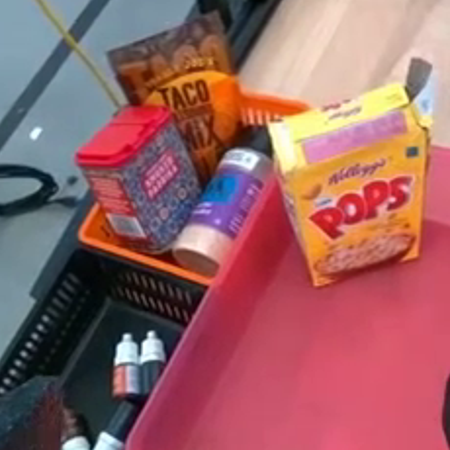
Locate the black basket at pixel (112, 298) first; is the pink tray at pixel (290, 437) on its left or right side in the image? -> right
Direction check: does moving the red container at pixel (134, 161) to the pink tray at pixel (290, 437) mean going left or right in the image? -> right
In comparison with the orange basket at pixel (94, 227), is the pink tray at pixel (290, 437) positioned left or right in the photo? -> right
